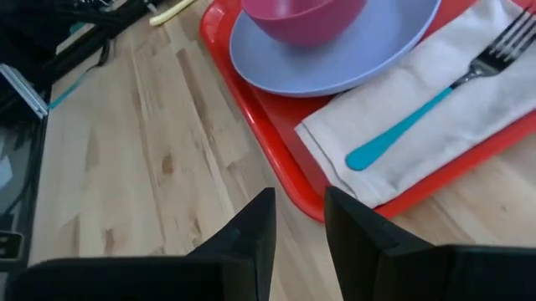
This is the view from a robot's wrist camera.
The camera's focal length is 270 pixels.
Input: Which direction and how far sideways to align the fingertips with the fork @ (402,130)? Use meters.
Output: 0.11 m right
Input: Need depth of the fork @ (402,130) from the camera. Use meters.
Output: 0.25 m
